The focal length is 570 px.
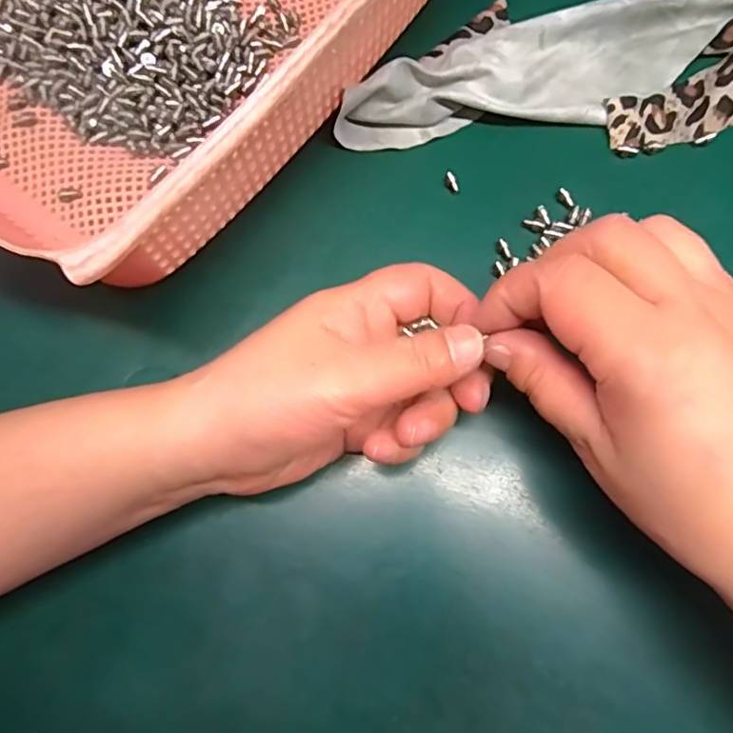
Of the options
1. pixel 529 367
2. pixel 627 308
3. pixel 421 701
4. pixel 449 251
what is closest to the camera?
pixel 627 308

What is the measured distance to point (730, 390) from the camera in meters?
0.15

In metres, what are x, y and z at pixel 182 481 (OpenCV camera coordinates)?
(-0.064, 0.040, 0.204)

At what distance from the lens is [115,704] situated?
228 millimetres

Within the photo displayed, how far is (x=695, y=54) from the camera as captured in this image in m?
0.27

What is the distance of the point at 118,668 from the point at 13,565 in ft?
0.20

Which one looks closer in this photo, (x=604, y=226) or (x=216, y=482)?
(x=604, y=226)

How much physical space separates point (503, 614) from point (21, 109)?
323 millimetres

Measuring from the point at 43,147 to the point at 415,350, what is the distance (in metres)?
0.22

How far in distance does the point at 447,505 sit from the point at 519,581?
1.62 inches

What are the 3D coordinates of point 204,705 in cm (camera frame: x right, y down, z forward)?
(-6.1, 12.9, 22.3)

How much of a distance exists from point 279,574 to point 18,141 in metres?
0.24

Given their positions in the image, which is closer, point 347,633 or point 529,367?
point 529,367

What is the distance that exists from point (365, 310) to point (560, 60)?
7.14 inches

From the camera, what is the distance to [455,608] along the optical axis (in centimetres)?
22.9

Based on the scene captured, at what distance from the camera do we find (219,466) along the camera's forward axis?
20.1cm

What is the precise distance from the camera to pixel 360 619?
0.755 feet

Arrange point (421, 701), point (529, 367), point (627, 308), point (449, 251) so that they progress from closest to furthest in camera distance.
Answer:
point (627, 308)
point (529, 367)
point (421, 701)
point (449, 251)

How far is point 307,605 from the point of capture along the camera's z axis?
0.23 metres

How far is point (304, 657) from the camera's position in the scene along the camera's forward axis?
0.23 m

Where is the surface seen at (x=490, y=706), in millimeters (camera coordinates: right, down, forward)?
(48, 131, 219)

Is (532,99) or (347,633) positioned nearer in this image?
(347,633)

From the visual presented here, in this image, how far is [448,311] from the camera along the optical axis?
0.22 meters
